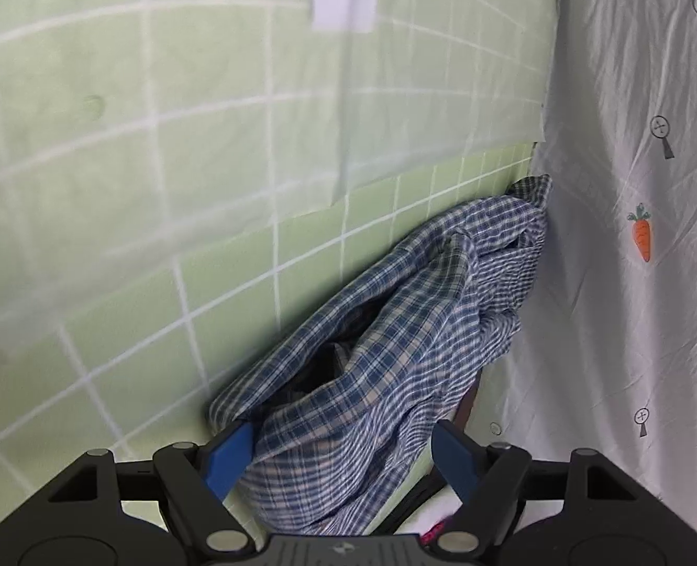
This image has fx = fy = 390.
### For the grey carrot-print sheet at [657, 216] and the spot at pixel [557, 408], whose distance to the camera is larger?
spot at pixel [557, 408]

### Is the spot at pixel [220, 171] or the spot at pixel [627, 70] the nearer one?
spot at pixel [220, 171]

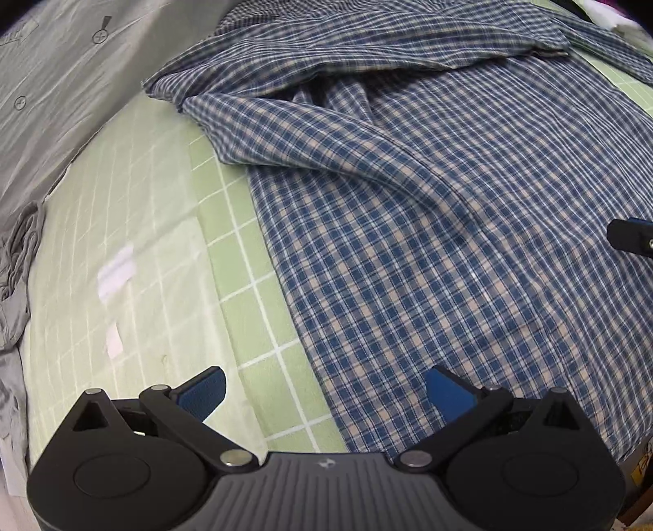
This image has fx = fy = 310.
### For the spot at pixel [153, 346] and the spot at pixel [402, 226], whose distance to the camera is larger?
spot at pixel [153, 346]

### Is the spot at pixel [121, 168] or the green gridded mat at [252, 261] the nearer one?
green gridded mat at [252, 261]

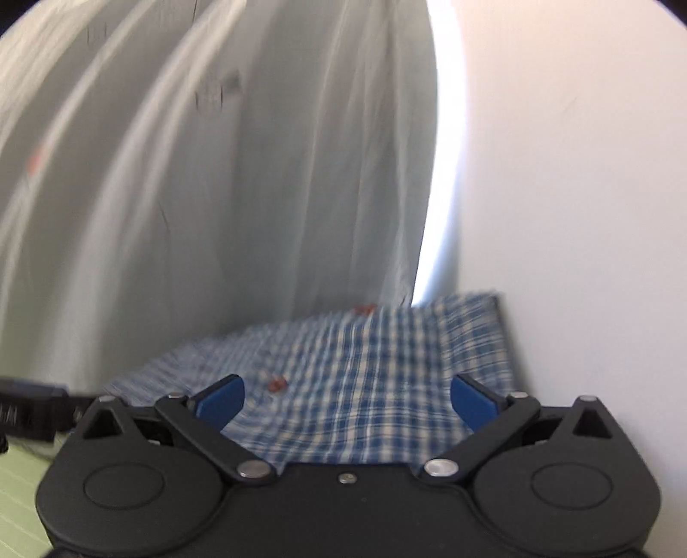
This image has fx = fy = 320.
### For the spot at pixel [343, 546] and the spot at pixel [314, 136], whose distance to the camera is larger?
spot at pixel [314, 136]

